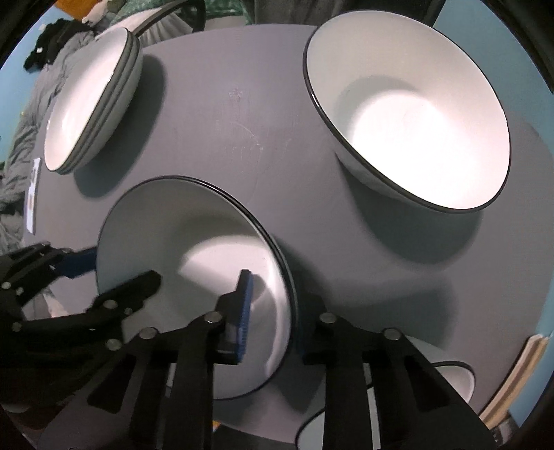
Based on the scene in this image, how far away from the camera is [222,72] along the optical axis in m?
0.14

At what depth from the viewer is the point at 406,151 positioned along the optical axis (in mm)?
110

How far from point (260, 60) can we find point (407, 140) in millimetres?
122

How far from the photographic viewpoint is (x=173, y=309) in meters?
0.13

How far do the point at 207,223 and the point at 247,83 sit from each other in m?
0.10

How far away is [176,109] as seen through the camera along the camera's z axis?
145mm

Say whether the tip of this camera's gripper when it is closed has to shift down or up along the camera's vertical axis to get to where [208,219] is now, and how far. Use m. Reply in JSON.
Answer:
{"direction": "up", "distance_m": 0.040}

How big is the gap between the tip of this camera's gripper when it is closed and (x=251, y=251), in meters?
0.02

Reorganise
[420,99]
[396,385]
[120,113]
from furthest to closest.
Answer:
[120,113], [420,99], [396,385]

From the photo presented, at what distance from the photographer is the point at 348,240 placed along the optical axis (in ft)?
0.40

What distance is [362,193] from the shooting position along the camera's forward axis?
0.12m

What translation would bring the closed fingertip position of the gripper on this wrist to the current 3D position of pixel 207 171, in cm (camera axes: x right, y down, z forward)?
(-4.3, -7.3, 1.0)

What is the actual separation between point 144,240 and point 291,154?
0.345 feet

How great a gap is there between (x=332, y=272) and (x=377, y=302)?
1.49 inches

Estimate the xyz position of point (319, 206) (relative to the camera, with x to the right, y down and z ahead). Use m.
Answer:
(0.030, -0.011, 0.126)

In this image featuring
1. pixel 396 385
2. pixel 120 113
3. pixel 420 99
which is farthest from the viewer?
pixel 120 113

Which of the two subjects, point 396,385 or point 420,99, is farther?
point 420,99

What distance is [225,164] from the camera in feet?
0.45

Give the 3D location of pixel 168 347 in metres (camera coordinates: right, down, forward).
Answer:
(-0.037, 0.045, 0.064)

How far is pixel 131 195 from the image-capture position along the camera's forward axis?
0.312 feet

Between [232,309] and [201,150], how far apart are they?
0.355 feet

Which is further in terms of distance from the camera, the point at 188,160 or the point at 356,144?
the point at 188,160

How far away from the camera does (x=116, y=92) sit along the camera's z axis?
0.11 metres

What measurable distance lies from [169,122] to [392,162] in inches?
6.53

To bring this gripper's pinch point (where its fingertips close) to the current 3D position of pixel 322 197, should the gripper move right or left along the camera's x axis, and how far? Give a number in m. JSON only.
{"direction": "right", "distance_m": 0.031}

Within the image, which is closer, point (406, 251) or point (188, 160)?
point (406, 251)

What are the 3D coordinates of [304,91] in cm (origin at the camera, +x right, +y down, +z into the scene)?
(2.4, -9.1, 12.5)
